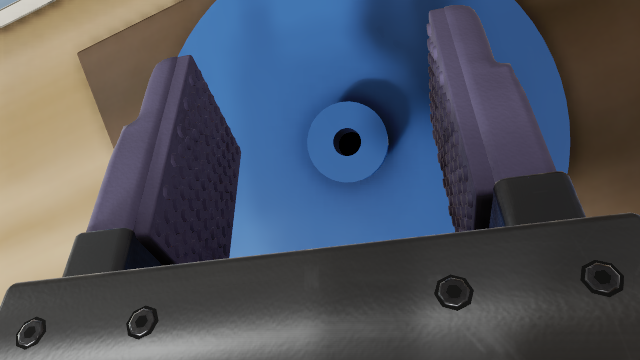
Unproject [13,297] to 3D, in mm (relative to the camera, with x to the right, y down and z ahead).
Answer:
(-48, 18, 76)

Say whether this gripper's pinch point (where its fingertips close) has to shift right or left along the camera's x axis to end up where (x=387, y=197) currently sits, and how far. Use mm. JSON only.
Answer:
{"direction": "right", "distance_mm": 28}

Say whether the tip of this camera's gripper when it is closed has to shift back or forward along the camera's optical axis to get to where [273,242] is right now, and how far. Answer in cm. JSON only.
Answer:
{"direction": "forward", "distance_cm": 8.4}

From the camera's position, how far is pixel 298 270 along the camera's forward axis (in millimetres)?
68

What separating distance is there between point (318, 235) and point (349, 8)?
0.098 metres

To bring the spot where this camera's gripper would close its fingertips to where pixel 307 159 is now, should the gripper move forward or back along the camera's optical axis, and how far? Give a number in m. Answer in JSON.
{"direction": "forward", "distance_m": 0.081}

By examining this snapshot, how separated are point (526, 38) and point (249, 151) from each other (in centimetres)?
12.4

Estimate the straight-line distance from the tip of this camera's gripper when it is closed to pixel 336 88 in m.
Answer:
0.080

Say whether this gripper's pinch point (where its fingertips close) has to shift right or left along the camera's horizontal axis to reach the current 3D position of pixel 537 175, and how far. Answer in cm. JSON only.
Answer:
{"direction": "right", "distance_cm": 3.4}

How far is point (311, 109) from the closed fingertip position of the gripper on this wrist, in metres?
0.081

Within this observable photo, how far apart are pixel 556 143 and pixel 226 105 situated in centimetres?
13.9

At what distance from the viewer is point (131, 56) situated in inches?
8.90

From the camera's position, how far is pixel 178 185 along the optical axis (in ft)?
0.329

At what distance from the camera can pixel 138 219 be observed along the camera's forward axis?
0.090 m

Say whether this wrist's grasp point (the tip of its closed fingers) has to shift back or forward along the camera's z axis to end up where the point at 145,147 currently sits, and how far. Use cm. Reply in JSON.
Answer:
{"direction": "back", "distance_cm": 2.9}

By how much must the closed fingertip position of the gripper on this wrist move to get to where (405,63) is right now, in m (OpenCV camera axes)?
(0.036, -0.025, 0.074)

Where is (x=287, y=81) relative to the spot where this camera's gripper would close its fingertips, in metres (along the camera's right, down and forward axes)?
(-0.015, -0.019, 0.082)

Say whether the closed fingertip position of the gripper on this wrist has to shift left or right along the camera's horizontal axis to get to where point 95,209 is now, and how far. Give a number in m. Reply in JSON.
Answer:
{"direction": "left", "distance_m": 0.044}

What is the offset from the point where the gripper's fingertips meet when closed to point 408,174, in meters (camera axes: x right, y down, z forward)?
(0.037, 0.022, 0.074)

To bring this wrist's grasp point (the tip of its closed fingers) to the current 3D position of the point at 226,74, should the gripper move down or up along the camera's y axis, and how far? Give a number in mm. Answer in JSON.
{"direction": "up", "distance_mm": 23}
